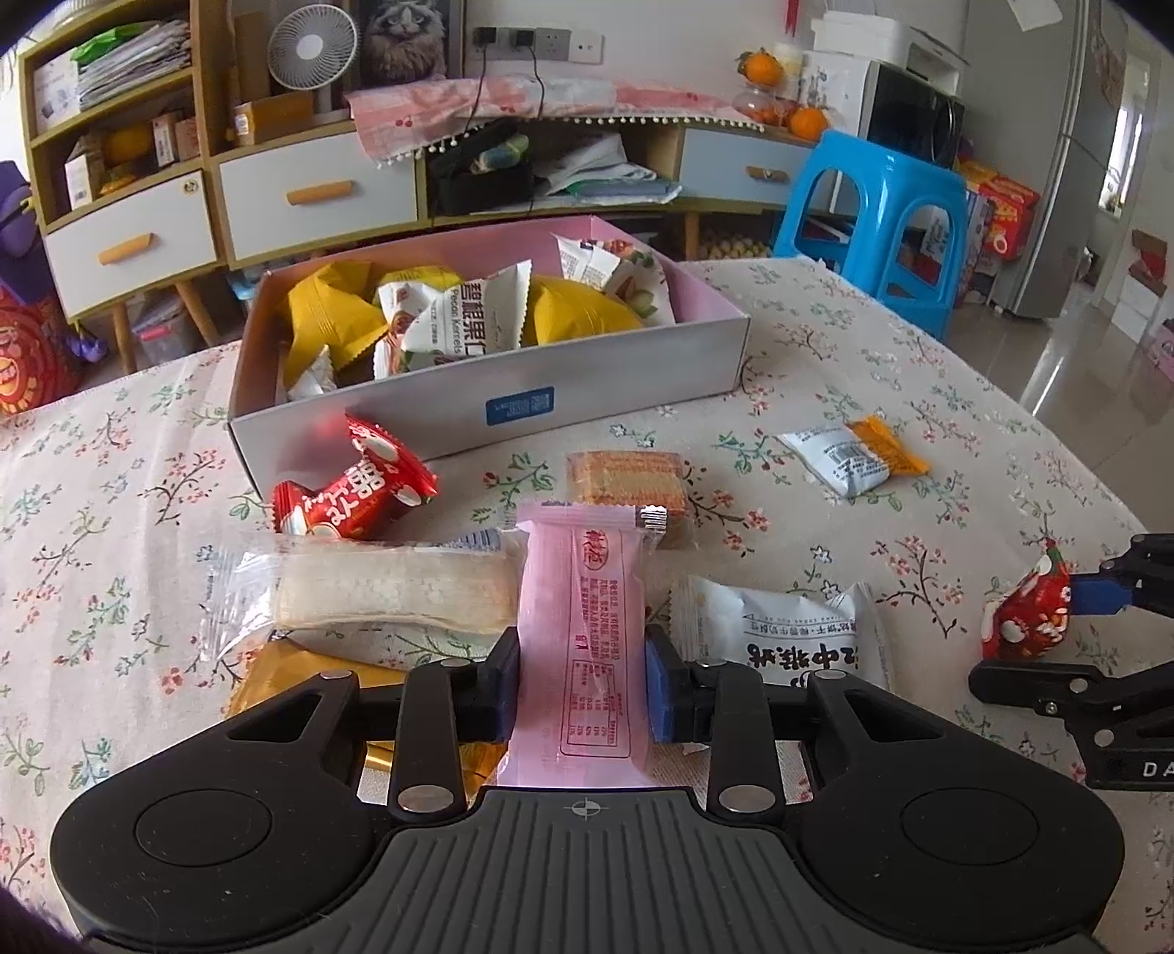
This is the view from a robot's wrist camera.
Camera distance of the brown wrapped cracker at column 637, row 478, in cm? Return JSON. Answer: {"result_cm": 20.5}
